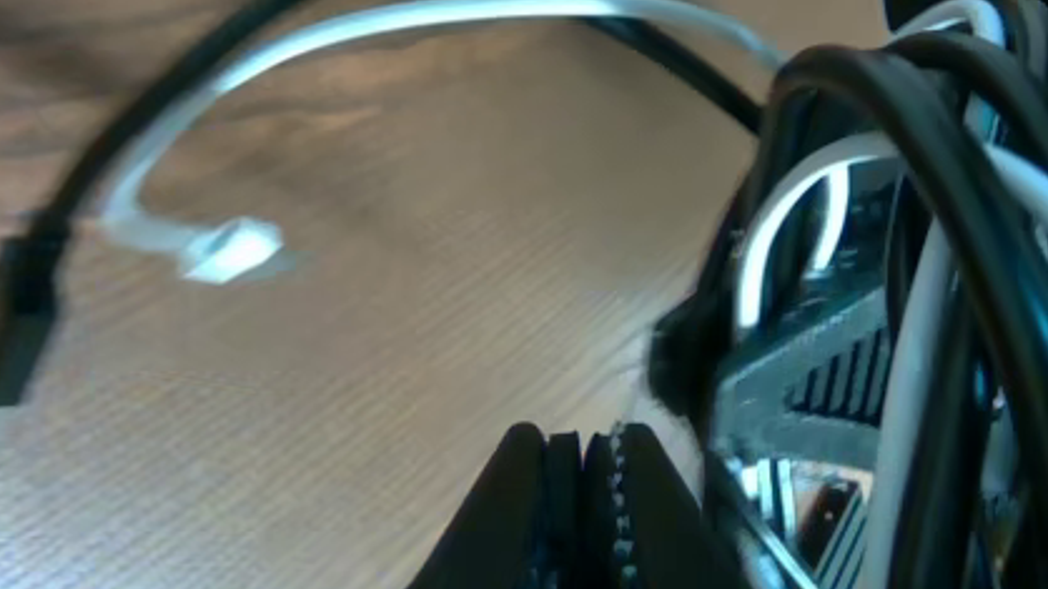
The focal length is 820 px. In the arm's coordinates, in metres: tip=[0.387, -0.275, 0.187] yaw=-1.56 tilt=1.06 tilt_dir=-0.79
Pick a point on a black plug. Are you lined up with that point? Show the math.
Black plug: at (6, 329)
Going straight down, the gripper lands at: (2, 392)
Error right in the image ≈ -0.002 m
Error up in the image ≈ 0.017 m
Image right, in the arm's axes = (cos(yaw), sin(yaw)) = (cos(-1.56), sin(-1.56)) = (0.011, -1.000)
Image up, in the arm's axes = (-sin(yaw), cos(yaw)) = (1.000, 0.011)
Move = error right × image right + error up × image up = -0.002 × (0.011, -1.000) + 0.017 × (1.000, 0.011) = (0.017, 0.002) m
Target = tip + move = (0.387, -0.275) + (0.017, 0.002) = (0.404, -0.273) m
Distance to move = √(0.017² + 0.002²) = 0.017 m
Lined up (within 0.02 m)? 0.017 < 0.02, so yes
